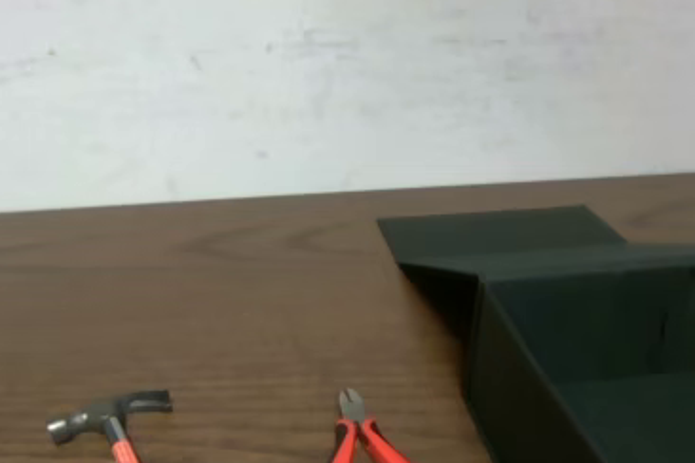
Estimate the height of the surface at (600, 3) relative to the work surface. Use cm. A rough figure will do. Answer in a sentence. Its height is 17 cm.
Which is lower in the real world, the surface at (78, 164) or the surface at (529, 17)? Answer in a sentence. The surface at (78, 164) is lower.
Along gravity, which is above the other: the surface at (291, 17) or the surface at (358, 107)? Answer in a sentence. The surface at (291, 17) is higher.
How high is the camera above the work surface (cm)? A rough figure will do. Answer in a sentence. The camera is at 25 cm.
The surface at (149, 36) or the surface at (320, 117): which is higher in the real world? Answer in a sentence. It's the surface at (149, 36).
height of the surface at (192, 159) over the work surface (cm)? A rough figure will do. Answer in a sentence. Its height is 4 cm.
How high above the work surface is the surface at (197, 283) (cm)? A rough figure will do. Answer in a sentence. It's 0 cm up.
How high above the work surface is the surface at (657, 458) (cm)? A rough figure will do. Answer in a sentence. It's 0 cm up.
